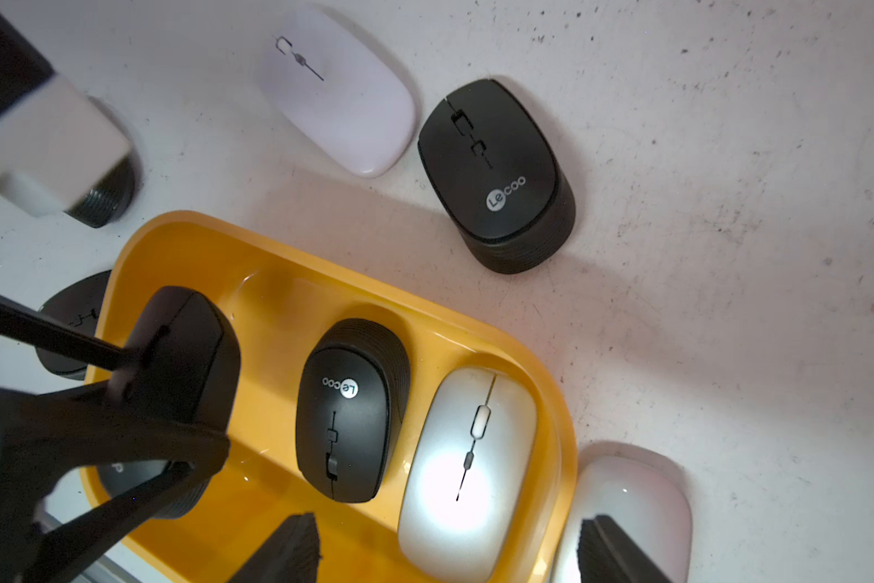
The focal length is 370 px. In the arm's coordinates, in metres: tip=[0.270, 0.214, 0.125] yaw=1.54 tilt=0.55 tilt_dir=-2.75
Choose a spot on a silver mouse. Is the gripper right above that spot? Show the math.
Silver mouse: at (479, 431)
Where the gripper would land: (504, 441)
Gap right in the picture ≈ -0.012 m
Gap up in the picture ≈ 0.005 m
Picture right, in the arm's axes = (cos(yaw), sin(yaw)) = (cos(1.54), sin(1.54)) = (0.031, 1.000)
Picture up, in the arm's axes = (-sin(yaw), cos(yaw)) = (-1.000, 0.031)
Move = gap right × picture right + gap up × picture up = -0.012 × (0.031, 1.000) + 0.005 × (-1.000, 0.031) = (-0.005, -0.012) m
Target = tip + move = (0.270, 0.214) + (-0.005, -0.012) = (0.265, 0.202) m
Distance to move = √((-0.005)² + (-0.012)²) = 0.013 m
Lined up (within 0.02 m)? 0.013 < 0.02, so yes
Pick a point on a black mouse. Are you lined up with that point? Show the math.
Black mouse: at (490, 164)
Where the gripper would land: (504, 441)
Gap right in the picture ≈ -0.007 m
Gap up in the picture ≈ 0.128 m
Picture right, in the arm's axes = (cos(yaw), sin(yaw)) = (cos(1.54), sin(1.54)) = (0.031, 1.000)
Picture up, in the arm's axes = (-sin(yaw), cos(yaw)) = (-1.000, 0.031)
Move = gap right × picture right + gap up × picture up = -0.007 × (0.031, 1.000) + 0.128 × (-1.000, 0.031) = (-0.128, -0.003) m
Target = tip + move = (0.270, 0.214) + (-0.128, -0.003) = (0.142, 0.211) m
Distance to move = √((-0.128)² + (-0.003)²) = 0.128 m
Lined up (within 0.02 m)? 0.128 ≥ 0.02, so no
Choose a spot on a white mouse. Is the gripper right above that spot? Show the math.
White mouse: at (324, 78)
Where the gripper would land: (504, 441)
Gap right in the picture ≈ -0.117 m
Gap up in the picture ≈ 0.199 m
Picture right, in the arm's axes = (cos(yaw), sin(yaw)) = (cos(1.54), sin(1.54)) = (0.031, 1.000)
Picture up, in the arm's axes = (-sin(yaw), cos(yaw)) = (-1.000, 0.031)
Move = gap right × picture right + gap up × picture up = -0.117 × (0.031, 1.000) + 0.199 × (-1.000, 0.031) = (-0.203, -0.111) m
Target = tip + move = (0.270, 0.214) + (-0.203, -0.111) = (0.067, 0.103) m
Distance to move = √((-0.203)² + (-0.111)²) = 0.231 m
Lined up (within 0.02 m)? 0.231 ≥ 0.02, so no
